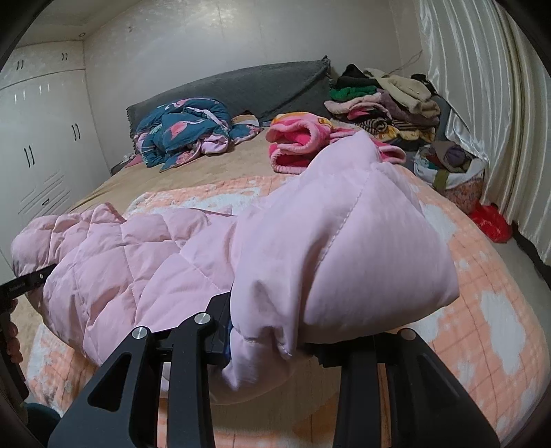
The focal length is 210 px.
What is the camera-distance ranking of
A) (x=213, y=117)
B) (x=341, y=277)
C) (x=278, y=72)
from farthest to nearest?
1. (x=278, y=72)
2. (x=213, y=117)
3. (x=341, y=277)

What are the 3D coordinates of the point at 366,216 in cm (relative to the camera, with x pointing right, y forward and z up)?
(2.9, 6.1, 0.3)

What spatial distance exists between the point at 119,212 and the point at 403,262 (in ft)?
3.08

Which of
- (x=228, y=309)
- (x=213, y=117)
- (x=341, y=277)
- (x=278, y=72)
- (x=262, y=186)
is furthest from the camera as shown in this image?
(x=278, y=72)

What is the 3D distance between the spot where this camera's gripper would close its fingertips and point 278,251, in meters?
0.07

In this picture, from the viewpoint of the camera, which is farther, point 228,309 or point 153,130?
point 153,130

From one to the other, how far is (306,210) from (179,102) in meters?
1.72

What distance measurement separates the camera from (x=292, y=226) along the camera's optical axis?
0.221 feet

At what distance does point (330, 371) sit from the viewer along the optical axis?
0.623 feet

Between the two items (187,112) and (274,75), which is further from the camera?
(274,75)

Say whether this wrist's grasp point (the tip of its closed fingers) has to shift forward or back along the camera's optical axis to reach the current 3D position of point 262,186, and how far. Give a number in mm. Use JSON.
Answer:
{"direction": "forward", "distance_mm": 503}

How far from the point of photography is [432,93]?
115.8 centimetres

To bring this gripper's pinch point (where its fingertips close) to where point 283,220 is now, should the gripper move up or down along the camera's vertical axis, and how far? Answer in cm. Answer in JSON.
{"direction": "up", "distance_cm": 3.9}

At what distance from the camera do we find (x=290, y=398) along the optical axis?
0.17 m

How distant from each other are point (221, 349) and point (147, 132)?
1.89 metres

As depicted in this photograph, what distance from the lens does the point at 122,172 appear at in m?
1.48

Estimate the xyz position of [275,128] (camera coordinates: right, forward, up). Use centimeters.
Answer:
(0.4, 78.3, 39.0)

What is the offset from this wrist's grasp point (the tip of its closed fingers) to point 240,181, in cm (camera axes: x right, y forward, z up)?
(-11.3, 55.2, 18.3)

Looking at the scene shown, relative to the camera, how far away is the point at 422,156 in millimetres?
1184

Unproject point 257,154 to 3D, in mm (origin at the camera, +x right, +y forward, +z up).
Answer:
(-80, 971, 345)

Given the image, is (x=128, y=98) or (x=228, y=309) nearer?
(x=228, y=309)

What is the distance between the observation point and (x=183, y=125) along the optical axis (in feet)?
3.64

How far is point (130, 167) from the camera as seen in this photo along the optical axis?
157.2 centimetres

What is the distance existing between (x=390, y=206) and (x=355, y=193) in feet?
0.04

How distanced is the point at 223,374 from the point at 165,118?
4.911 ft

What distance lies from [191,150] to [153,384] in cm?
127.8

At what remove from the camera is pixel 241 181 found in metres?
0.68
